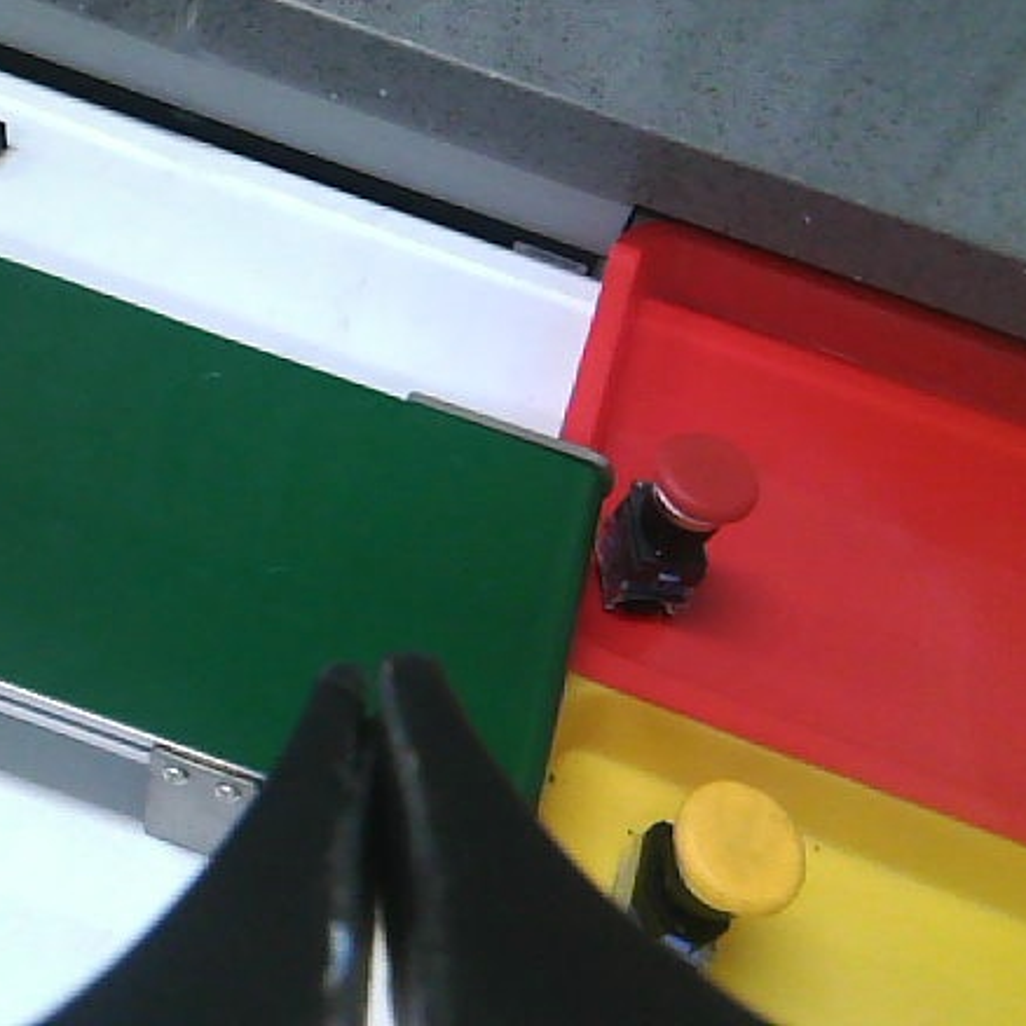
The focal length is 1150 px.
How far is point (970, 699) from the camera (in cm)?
46.2
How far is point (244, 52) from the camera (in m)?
0.53
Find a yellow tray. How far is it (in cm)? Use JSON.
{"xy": [928, 919], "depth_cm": 40.4}
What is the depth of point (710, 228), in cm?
52.9
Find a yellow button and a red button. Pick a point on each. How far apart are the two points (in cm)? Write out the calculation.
Yellow button: at (741, 860), depth ~ 32.7 cm
Red button: at (706, 476), depth ~ 40.5 cm
Gap across the image ~ 10.6 cm
Depth gap = 40.5 - 32.7 = 7.8 cm
Total distance = sqrt(gap across the image**2 + depth gap**2) = sqrt(10.6**2 + 7.8**2) = 13.2 cm
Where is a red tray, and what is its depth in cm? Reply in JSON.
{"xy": [907, 621], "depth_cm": 48.1}
